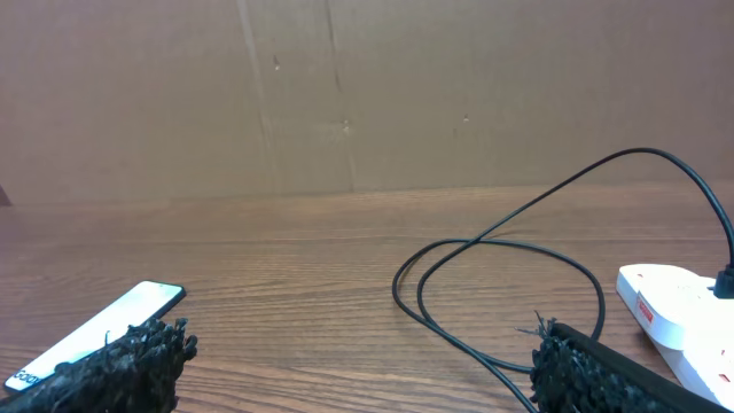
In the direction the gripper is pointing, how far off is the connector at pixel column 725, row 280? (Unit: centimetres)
Something like 15.1 cm.
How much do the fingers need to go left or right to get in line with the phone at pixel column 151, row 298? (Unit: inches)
Maybe 9.6 in to the left.
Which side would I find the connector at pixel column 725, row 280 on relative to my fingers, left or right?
The connector at pixel column 725, row 280? right.
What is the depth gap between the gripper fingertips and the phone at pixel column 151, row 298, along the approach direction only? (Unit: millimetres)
Around 266 mm forward.
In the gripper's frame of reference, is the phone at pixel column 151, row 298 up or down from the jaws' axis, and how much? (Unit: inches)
For the arm to point straight at the phone at pixel column 151, row 298, its up/down shift in gripper coordinates is 8.0 in down.
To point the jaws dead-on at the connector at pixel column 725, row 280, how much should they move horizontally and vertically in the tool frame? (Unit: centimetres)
Move the gripper 26.1 cm to the right and 8.9 cm down.
